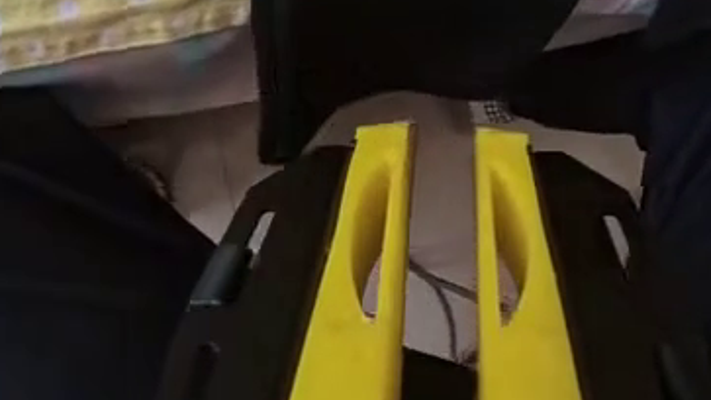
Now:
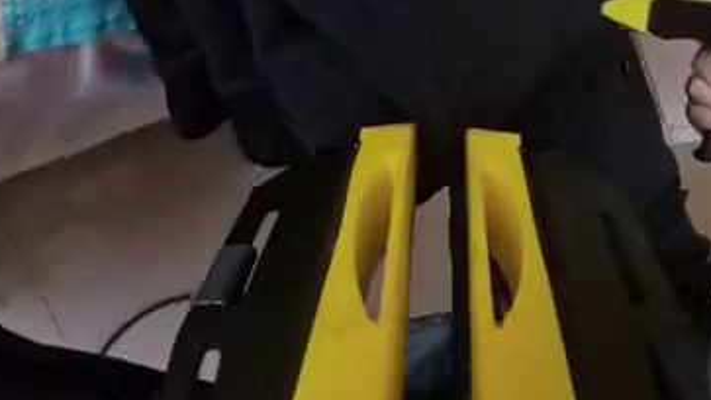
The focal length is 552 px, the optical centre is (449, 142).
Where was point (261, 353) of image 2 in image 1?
on the gripper
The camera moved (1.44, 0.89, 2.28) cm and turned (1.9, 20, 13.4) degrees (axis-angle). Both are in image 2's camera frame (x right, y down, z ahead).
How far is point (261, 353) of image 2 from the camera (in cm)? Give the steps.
Match in image 1: it moves with the camera, so can't triangulate
Depth by eye ≈ 7.3 cm
